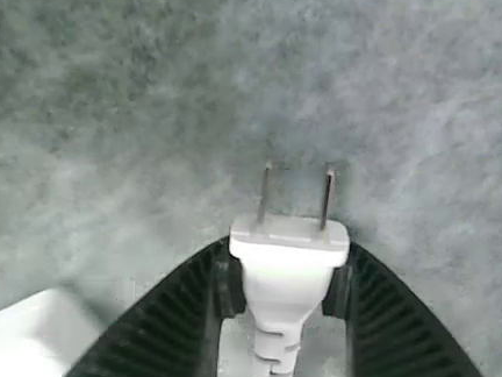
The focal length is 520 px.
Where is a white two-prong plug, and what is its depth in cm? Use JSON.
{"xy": [288, 256], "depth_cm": 11.4}
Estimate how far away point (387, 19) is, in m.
0.107
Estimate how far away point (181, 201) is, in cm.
12.1
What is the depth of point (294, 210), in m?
0.122
